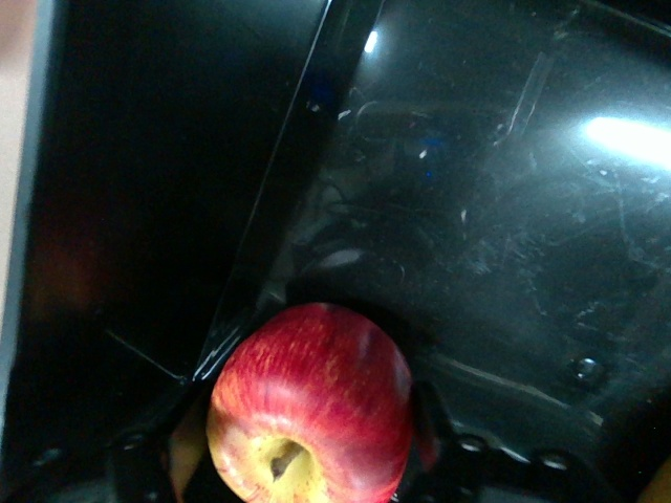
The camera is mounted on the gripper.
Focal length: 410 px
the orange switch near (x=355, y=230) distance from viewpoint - can't see any orange switch
distance point (x=27, y=479) to point (x=559, y=195) - 6.8 inches
point (x=352, y=44) depth value - 5.6 inches
the box floor near (x=503, y=210) range from camera - 5.8 inches
the red apple depth value - 4.8 inches
